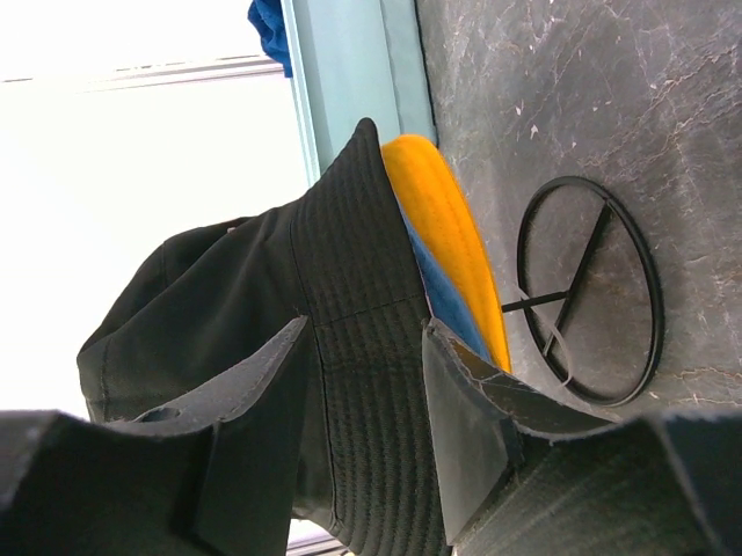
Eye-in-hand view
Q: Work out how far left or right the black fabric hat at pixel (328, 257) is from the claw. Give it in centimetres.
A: 1.6 centimetres to the left
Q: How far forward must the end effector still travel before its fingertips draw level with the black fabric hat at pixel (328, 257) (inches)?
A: 1.8 inches
